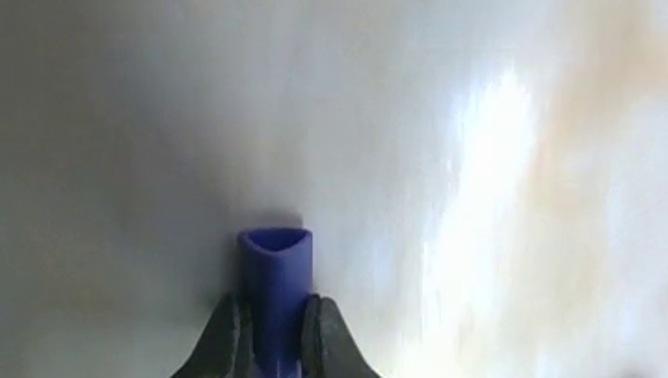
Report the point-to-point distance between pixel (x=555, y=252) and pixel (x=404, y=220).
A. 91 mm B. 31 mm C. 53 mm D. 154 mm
B.

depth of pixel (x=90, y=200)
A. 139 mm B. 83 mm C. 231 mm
A.

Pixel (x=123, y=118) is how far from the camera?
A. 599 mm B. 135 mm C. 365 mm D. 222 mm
B.

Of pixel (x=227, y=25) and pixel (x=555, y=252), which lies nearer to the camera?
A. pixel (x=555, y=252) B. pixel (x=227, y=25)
B.

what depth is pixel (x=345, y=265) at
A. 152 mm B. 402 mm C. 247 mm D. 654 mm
A.

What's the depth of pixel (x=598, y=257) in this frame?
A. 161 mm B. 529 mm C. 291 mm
A.

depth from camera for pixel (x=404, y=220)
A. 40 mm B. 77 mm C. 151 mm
C.

